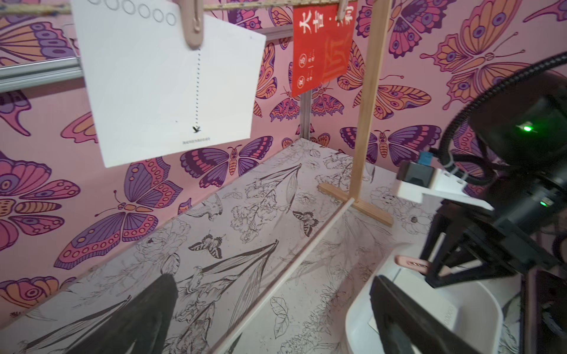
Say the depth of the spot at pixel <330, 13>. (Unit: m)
0.247 m
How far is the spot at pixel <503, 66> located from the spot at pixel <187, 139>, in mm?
687 mm
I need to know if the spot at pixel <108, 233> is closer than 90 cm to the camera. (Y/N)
Y
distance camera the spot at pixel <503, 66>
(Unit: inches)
17.8 in
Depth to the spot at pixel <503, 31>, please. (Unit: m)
0.432 m
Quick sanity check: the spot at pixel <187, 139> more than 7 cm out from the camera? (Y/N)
Y
